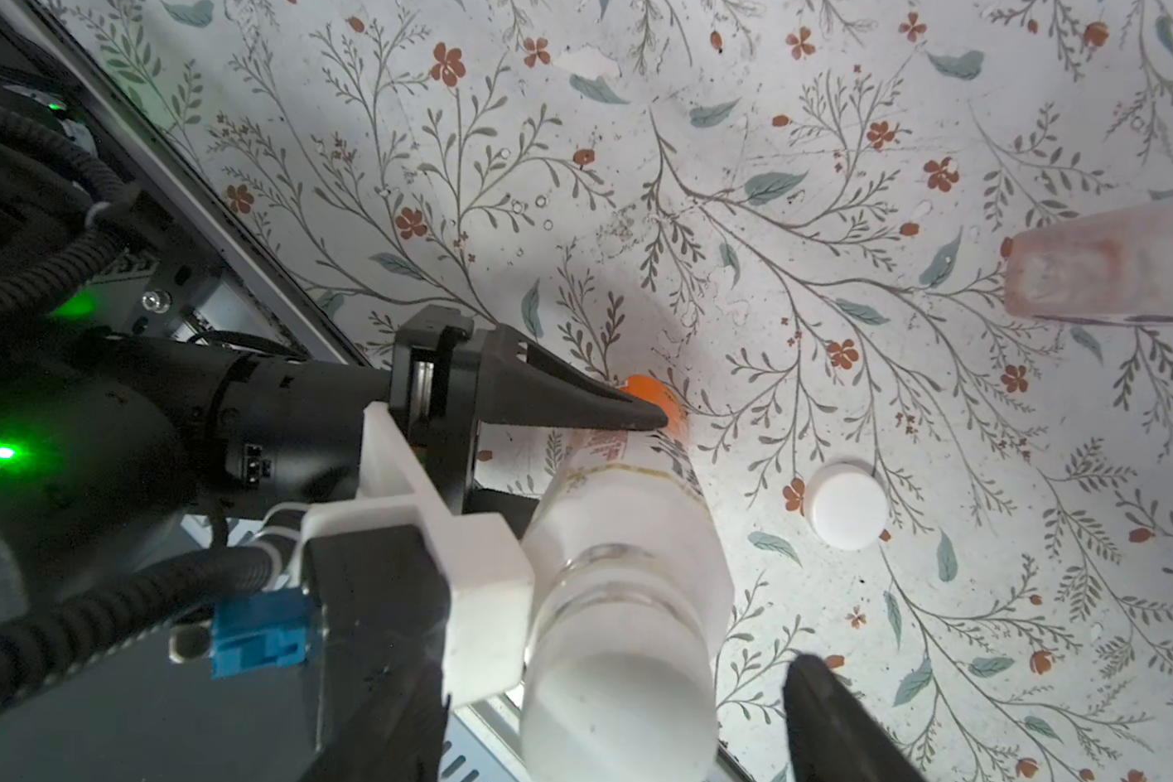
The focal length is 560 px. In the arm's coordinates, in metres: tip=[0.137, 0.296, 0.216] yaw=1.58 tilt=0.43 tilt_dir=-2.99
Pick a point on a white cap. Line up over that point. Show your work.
White cap: at (613, 735)
Spot straight below the gripper: (619, 662)
Gap right in the picture ≈ -0.001 m
Gap up in the picture ≈ -0.013 m
Picture right, in the arm's axes = (cos(yaw), sin(yaw)) = (cos(1.58), sin(1.58)) = (-0.009, 1.000)
Picture up, in the arm's axes = (-sin(yaw), cos(yaw)) = (-1.000, -0.009)
Move = gap right * picture right + gap up * picture up = -0.001 * (-0.009, 1.000) + (-0.013) * (-1.000, -0.009) = (0.013, -0.001) m
New position = tip + move = (0.137, 0.296) + (0.013, -0.001) = (0.150, 0.295) m
Length of the move = sqrt(0.013^2 + (-0.001)^2) = 0.013 m
Lined up before moving (within 0.02 m)? 0.013 < 0.02, so yes
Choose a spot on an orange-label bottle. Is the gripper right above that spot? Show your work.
Orange-label bottle: at (625, 507)
Spot straight below the gripper: (619, 662)
Gap right in the picture ≈ -0.001 m
Gap up in the picture ≈ 0.016 m
Picture right, in the arm's axes = (cos(yaw), sin(yaw)) = (cos(1.58), sin(1.58)) = (-0.009, 1.000)
Picture up, in the arm's axes = (-sin(yaw), cos(yaw)) = (-1.000, -0.009)
Move = gap right * picture right + gap up * picture up = -0.001 * (-0.009, 1.000) + 0.016 * (-1.000, -0.009) = (-0.016, -0.001) m
New position = tip + move = (0.137, 0.296) + (-0.016, -0.001) = (0.121, 0.295) m
Length of the move = sqrt((-0.016)^2 + (-0.001)^2) = 0.016 m
Lined up (within 0.02 m)? 0.016 < 0.02, so yes
